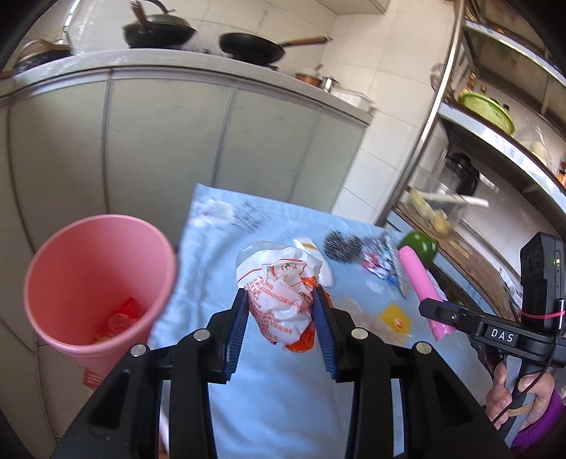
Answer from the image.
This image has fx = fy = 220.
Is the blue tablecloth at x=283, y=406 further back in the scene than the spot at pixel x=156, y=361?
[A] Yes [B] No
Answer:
A
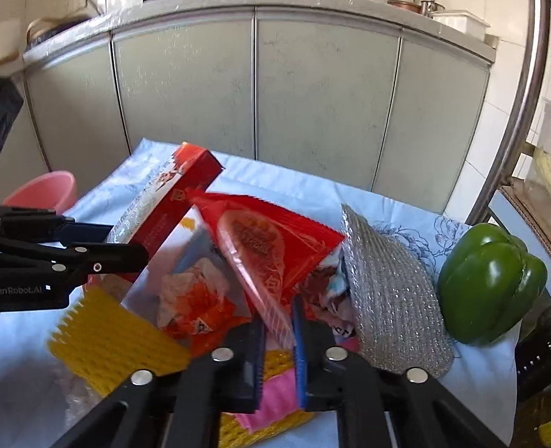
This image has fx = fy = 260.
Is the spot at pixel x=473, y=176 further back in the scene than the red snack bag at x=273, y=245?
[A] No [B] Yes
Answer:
B
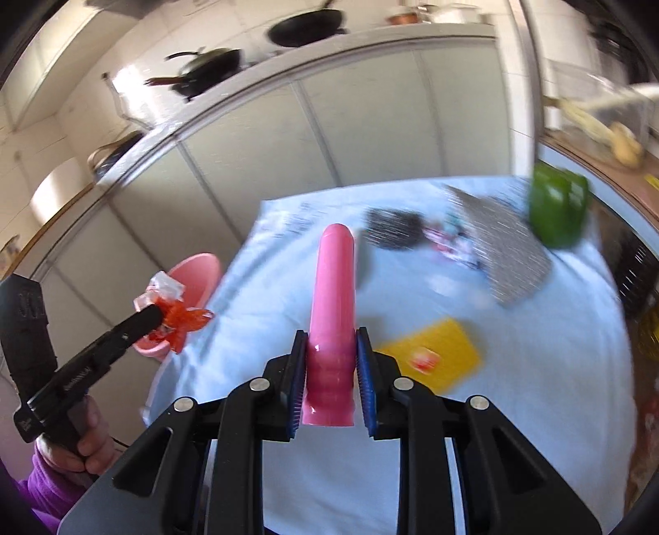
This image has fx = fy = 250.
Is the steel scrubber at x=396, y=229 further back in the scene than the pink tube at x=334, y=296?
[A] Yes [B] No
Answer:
A
